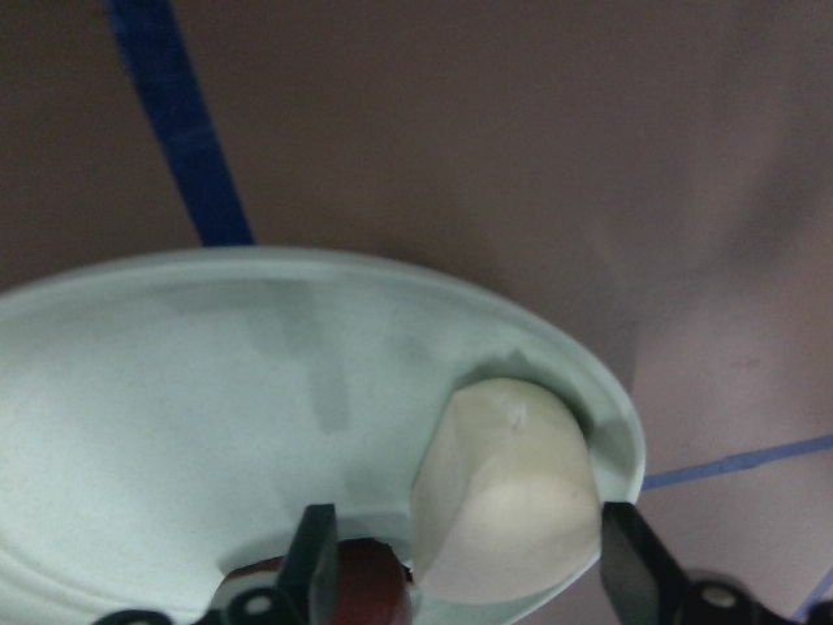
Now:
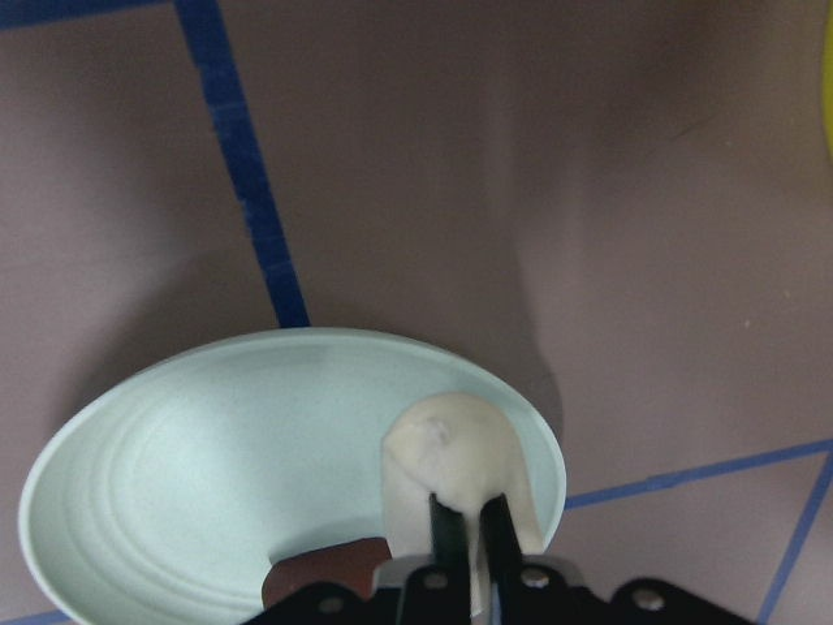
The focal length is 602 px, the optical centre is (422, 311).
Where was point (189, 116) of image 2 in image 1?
out of view
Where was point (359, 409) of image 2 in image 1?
[340, 376]
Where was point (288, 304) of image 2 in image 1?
[214, 208]
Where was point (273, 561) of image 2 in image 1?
[226, 571]
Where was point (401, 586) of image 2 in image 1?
on the gripper
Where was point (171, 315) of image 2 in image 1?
[6, 224]
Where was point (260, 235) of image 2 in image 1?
[150, 69]
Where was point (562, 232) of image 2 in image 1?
[688, 87]
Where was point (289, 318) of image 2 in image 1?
[219, 231]
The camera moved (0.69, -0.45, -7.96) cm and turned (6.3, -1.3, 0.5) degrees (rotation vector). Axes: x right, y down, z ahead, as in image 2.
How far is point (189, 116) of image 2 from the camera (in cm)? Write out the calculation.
Match in image 1: out of view, so can't triangulate
Estimated depth ≈ 15.6 cm
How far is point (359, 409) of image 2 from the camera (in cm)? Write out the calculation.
Match in image 1: (340, 376)
Lens distortion: small
Without the rotation = (340, 376) rotated by (-6.3, 1.3, -0.5) degrees = (353, 444)
Parallax in y = 444 - 409 = 35 px
Pixels from centre = 444 - 311 = 133 px
Depth = (focal length · move down - pixels from centre · move ahead) / parallax = (602 · (-0.45) - 133 · (-7.96)) / 35 = (-270.9 - (-1058.68)) / 35 = 787.78 / 35 = 22.5 cm
